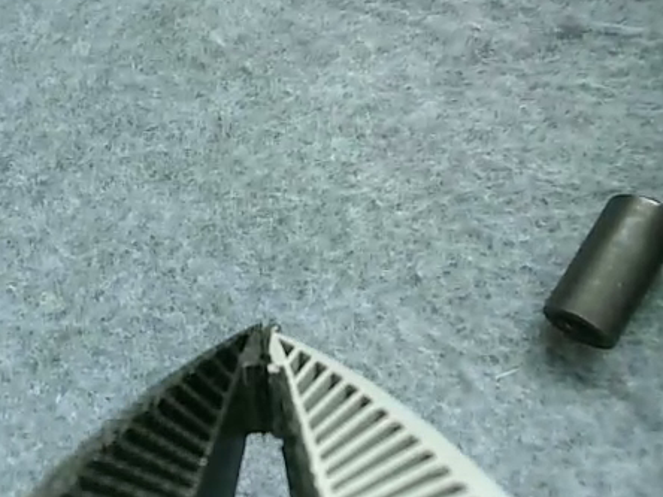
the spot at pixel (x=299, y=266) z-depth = 189 mm.
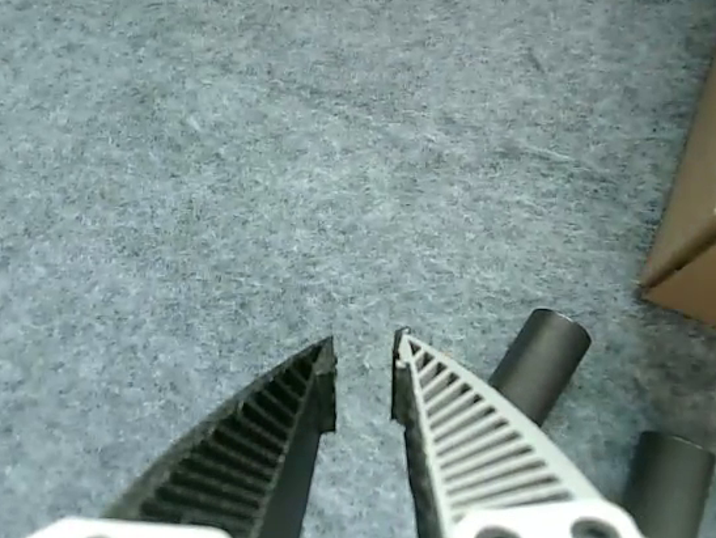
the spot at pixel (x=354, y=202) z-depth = 192 mm.
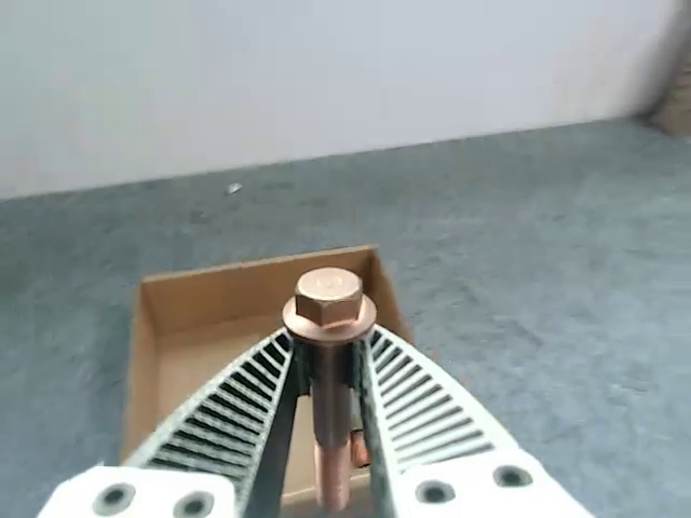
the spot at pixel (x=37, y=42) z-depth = 357 mm.
